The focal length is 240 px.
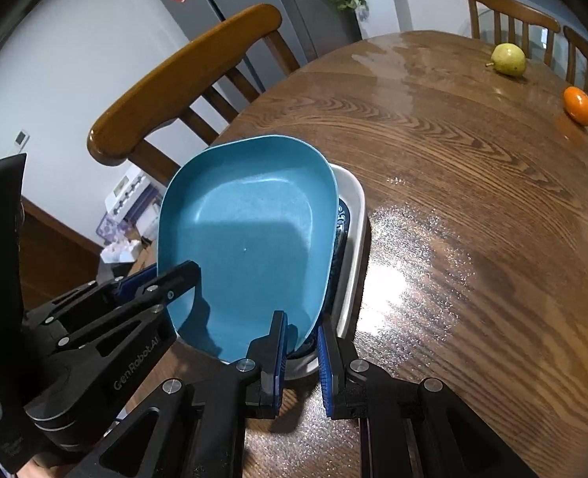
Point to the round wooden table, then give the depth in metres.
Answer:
(480, 183), 0.150 metres

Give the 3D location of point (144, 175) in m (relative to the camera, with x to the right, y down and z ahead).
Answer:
(-0.861, -0.379, 1.189)

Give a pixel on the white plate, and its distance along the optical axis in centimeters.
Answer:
(351, 231), 14.7 centimeters

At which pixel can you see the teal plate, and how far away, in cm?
(247, 239), 15.9 cm

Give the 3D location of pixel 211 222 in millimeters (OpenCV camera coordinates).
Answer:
(-60, -13, 172)

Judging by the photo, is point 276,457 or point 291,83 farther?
point 291,83

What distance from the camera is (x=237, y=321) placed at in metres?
0.144

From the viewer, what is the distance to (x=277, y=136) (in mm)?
139

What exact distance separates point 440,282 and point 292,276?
0.310 feet

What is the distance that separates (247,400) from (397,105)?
283mm

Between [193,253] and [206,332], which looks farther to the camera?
[193,253]

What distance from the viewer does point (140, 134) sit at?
0.900ft

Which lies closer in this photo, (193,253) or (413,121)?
(193,253)

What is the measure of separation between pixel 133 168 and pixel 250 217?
4.867ft

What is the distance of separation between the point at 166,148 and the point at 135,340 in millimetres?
1720

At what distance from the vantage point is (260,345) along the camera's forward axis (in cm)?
9.0

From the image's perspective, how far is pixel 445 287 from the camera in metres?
0.130

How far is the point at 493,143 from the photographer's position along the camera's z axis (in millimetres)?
160

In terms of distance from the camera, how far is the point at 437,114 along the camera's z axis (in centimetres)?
19.8

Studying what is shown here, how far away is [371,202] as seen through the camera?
0.579 feet
